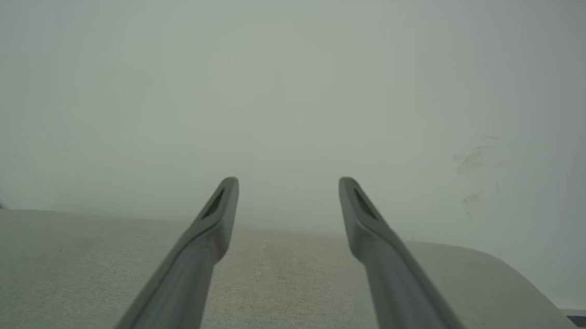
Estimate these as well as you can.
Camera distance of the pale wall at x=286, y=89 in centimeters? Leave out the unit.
57.3
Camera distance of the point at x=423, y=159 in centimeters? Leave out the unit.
58.6
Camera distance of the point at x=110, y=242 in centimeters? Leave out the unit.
40.0
